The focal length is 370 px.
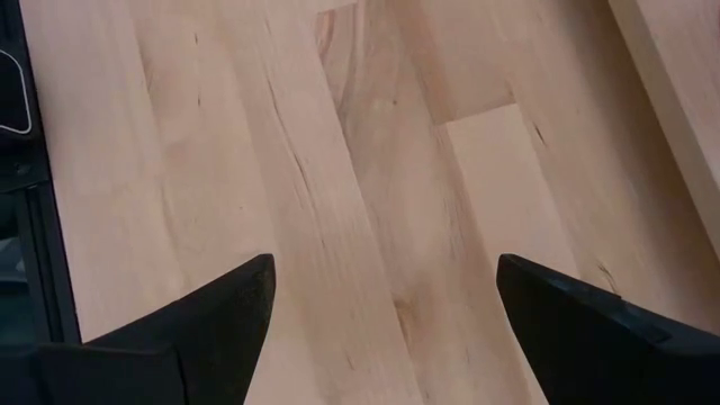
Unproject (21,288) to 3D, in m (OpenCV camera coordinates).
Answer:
(-0.165, 0.041, 0.177)

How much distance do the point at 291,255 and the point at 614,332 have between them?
0.456 ft

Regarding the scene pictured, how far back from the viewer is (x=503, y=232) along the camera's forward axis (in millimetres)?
182

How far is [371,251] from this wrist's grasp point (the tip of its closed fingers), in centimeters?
7.1

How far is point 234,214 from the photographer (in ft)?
0.599

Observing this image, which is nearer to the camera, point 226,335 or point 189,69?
point 226,335

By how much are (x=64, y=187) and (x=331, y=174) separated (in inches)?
5.36

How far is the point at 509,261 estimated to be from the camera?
0.334ft

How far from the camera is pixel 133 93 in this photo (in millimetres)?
191

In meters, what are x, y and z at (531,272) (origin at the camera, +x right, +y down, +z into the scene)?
(0.043, 0.017, 0.090)

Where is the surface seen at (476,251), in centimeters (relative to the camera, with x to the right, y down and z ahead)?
(5.9, 2.3, 18.1)

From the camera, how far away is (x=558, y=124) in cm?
18.9

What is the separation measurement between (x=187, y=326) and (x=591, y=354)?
0.076 m

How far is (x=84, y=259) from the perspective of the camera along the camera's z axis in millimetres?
179

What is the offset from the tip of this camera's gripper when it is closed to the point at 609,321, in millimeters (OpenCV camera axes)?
(36, 3, -43)

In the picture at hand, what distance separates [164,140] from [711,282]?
11.15 inches

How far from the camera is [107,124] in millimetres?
189

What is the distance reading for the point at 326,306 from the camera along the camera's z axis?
176 mm

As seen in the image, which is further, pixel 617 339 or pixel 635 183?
pixel 635 183

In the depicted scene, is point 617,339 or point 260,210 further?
point 260,210

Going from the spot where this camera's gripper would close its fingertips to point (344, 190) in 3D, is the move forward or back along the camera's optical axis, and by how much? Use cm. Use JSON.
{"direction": "forward", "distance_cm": 7.5}

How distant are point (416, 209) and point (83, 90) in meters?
0.186

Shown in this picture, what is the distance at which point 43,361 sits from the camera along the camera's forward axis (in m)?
0.035

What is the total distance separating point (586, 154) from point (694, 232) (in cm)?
6.5

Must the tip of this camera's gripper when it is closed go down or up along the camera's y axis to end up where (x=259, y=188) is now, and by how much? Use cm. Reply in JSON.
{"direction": "up", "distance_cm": 2.7}
